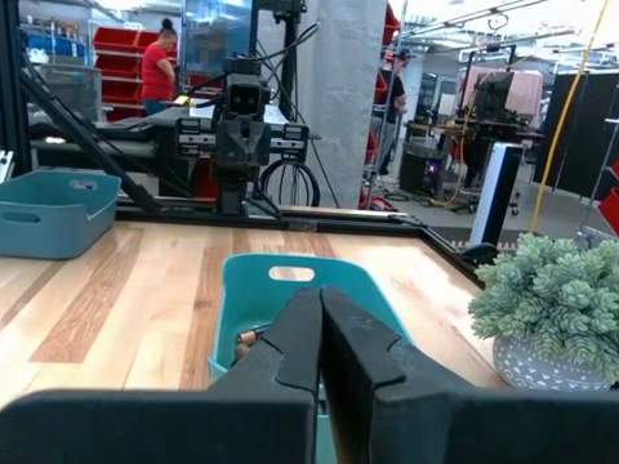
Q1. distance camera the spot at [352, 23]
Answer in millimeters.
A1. 2261 mm

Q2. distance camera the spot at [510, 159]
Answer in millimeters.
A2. 2544 mm

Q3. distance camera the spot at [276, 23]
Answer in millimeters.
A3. 1600 mm

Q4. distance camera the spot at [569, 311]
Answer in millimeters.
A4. 339 mm

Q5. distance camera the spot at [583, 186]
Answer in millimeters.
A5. 4360 mm

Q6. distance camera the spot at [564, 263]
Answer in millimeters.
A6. 354 mm

